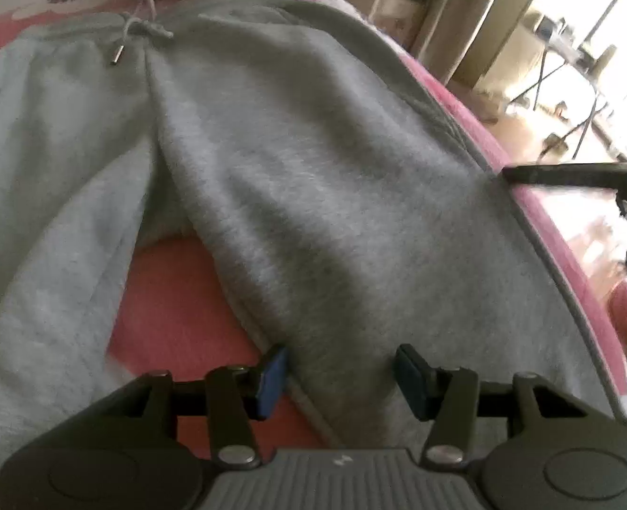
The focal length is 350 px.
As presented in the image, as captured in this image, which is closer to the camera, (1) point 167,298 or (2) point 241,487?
(2) point 241,487

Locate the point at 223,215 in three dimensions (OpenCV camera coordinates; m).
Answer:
(-0.042, -0.018, 0.160)

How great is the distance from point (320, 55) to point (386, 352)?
19.7 cm

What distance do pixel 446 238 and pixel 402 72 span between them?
150mm

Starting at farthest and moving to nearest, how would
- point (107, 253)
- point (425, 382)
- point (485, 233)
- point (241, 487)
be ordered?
point (485, 233)
point (107, 253)
point (425, 382)
point (241, 487)

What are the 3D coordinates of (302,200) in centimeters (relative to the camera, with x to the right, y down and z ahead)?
(-0.5, -2.7, 17.1)

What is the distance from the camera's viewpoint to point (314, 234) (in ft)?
0.536

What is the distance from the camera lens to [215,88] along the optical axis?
0.684 feet

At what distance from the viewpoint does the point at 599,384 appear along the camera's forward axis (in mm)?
172

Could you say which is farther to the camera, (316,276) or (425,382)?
(316,276)

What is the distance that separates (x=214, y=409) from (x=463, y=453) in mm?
58

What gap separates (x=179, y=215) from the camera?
0.573 ft

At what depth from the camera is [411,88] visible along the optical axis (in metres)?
0.243

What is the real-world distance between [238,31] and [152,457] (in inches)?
11.18

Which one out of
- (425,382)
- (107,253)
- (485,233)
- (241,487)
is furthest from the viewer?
(485,233)

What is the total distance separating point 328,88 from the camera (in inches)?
8.18

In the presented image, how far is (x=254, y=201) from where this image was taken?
0.544 feet

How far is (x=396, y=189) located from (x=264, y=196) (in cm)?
7.4

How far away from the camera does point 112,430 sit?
0.203ft

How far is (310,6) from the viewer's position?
10.69 inches

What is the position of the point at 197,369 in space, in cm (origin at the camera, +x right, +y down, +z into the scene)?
(-5.6, 5.4, 15.5)

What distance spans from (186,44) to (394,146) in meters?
0.196

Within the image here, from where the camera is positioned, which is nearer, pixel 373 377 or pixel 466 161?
pixel 373 377
